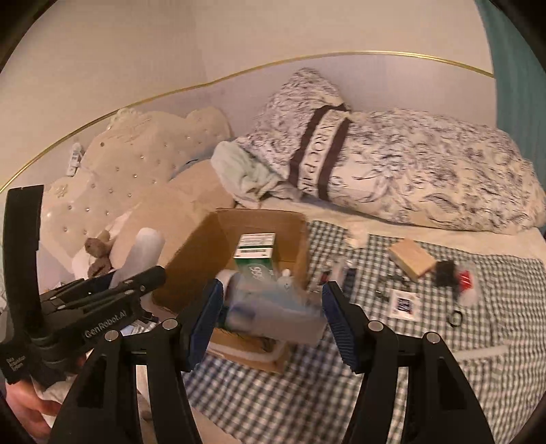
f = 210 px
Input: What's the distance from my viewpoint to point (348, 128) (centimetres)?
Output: 57.1 cm
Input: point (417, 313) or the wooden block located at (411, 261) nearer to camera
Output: point (417, 313)
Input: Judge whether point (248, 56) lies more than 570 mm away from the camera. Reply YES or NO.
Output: YES
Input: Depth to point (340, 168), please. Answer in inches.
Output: 21.5 in
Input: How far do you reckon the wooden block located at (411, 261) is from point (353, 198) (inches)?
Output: 9.4 in
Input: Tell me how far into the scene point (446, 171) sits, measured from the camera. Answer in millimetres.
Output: 438 mm
